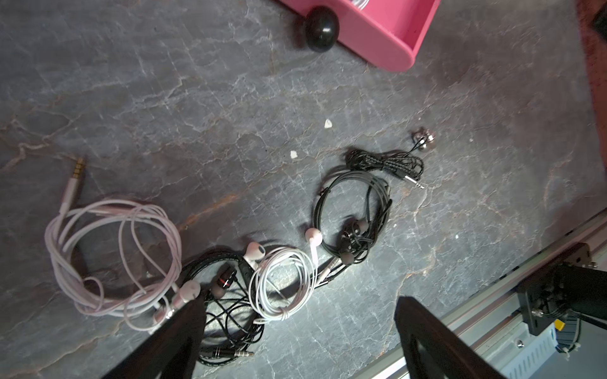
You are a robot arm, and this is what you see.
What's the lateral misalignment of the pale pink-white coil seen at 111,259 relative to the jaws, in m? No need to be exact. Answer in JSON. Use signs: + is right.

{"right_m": -0.13}

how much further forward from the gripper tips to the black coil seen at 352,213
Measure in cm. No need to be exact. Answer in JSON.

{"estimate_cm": 12}

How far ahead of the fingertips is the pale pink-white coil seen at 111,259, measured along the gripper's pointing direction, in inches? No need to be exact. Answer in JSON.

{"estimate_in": 2}

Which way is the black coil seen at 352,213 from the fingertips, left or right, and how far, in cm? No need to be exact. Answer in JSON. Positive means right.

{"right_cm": 5}

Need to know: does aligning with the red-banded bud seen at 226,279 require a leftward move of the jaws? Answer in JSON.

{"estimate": true}

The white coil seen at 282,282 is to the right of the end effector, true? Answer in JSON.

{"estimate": false}

